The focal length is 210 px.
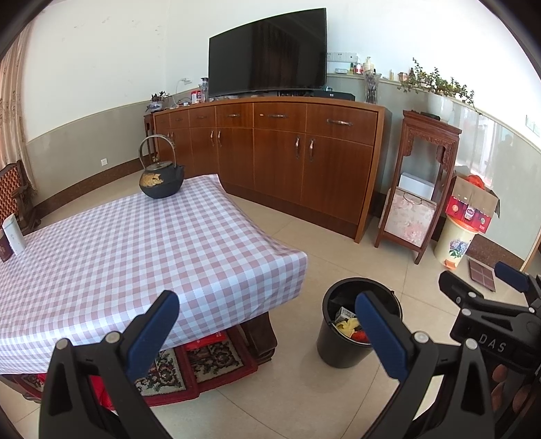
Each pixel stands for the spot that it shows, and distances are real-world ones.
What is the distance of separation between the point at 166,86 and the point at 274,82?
1897 millimetres

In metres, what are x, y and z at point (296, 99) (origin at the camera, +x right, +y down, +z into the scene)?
(0.147, -0.661, 1.021)

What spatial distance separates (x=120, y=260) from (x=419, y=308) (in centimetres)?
110.6

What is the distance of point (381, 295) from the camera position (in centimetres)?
56.1

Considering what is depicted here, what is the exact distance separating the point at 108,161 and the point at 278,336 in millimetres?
2830

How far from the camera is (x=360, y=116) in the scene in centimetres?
86.5

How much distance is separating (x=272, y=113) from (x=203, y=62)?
1485 mm

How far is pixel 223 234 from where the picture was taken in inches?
16.32

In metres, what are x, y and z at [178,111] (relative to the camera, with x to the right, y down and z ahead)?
(-0.850, -1.033, 1.658)

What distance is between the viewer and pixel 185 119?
1645 millimetres

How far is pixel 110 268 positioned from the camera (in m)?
0.315

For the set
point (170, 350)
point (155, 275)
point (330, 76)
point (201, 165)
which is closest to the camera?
point (155, 275)

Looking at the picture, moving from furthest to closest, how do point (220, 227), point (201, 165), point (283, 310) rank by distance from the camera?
point (201, 165), point (283, 310), point (220, 227)

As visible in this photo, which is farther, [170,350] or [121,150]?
[121,150]

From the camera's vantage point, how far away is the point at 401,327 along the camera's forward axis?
69 millimetres

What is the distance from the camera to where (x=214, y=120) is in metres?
1.448

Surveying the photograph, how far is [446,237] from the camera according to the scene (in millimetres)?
933

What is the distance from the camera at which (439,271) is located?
911 mm

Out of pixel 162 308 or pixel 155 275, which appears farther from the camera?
pixel 155 275

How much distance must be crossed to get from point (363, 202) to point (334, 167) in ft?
0.796

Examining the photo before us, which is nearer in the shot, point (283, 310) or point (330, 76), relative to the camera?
point (283, 310)

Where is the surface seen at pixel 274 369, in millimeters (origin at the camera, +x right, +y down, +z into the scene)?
(17, 478, 550)

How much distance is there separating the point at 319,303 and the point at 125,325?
2.369 feet
